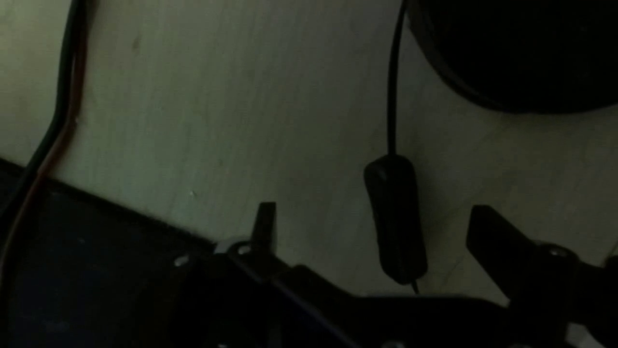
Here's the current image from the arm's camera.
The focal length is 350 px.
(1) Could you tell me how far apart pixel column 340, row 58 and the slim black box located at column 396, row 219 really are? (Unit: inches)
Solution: About 2.8 inches.
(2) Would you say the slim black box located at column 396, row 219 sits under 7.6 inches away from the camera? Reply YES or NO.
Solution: YES
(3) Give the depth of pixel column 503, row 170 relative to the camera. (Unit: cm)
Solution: Estimated at 16.3 centimeters.
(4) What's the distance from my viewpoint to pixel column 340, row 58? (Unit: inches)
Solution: 5.8 inches, roughly.
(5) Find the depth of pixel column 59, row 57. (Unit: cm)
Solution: Estimated at 14.9 centimeters.
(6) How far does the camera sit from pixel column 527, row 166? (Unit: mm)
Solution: It's 162 millimeters away.
